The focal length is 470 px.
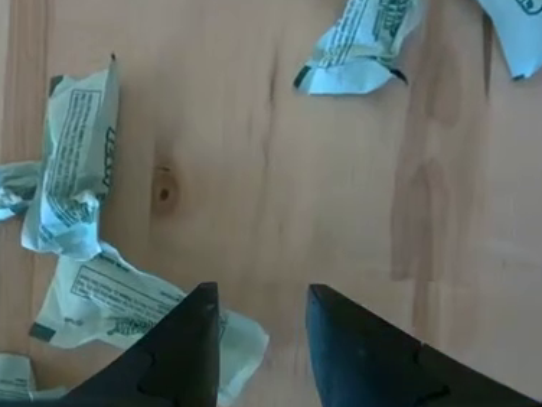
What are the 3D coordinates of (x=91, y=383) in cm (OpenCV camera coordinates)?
(-2.4, 2.4, 6.0)

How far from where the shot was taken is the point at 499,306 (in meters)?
0.126

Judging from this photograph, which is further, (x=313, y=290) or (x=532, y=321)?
(x=532, y=321)

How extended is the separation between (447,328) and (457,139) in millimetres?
49

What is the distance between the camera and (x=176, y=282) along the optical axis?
0.407 ft

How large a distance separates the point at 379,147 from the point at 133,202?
67 millimetres

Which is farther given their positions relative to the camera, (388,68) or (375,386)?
(388,68)

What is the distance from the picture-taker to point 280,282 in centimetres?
12.5

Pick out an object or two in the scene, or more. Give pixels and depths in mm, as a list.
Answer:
- sachet [240,351]: 122 mm

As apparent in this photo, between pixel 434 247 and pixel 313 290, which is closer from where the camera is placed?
pixel 313 290

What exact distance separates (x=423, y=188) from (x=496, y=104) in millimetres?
29

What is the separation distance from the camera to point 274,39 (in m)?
0.127

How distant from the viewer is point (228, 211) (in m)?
0.125

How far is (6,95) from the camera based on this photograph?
0.407 ft

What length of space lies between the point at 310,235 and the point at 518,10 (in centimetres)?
7.2

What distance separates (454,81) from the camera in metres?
0.128

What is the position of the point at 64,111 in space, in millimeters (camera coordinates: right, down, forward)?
(-54, -24, 117)

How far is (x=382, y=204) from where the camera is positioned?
0.126m
